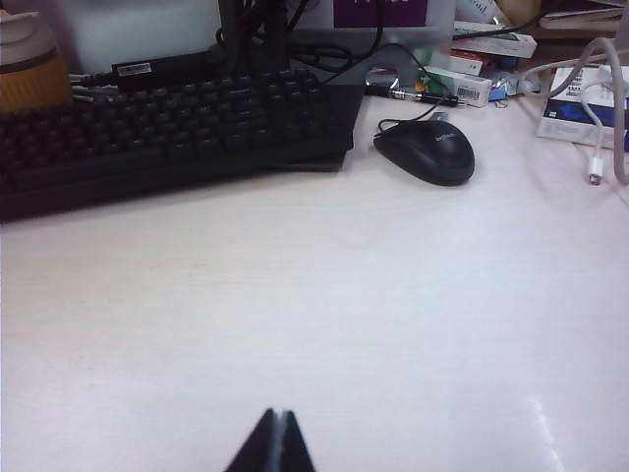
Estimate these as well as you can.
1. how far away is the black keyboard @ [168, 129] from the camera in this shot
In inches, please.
Roughly 15.9 in from the viewpoint.
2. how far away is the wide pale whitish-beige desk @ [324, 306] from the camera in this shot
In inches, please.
Roughly 11.3 in from the viewpoint.
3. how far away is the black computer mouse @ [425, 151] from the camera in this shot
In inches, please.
Roughly 15.3 in from the viewpoint.
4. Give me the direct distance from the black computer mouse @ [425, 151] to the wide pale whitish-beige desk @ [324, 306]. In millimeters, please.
180 mm or so.
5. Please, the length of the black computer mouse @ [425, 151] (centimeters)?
I'd say 8.9 cm.
